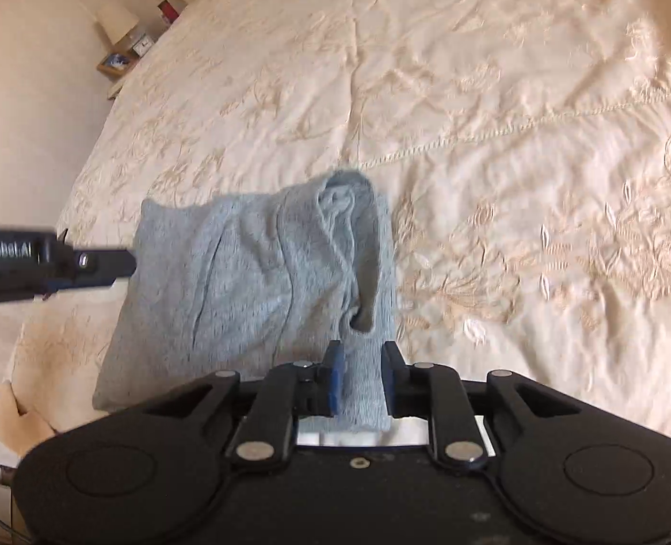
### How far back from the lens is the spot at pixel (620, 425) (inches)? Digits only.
2.0

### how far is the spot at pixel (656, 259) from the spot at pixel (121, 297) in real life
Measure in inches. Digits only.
21.9

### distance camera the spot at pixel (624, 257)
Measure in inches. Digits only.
7.2

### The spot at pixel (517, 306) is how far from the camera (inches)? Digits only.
8.2

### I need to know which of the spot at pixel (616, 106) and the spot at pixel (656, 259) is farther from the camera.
spot at pixel (616, 106)

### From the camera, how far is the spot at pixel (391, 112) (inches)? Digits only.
12.9

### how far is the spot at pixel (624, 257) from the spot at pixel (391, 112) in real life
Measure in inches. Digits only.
9.9

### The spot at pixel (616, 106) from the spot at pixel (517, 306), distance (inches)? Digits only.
8.5

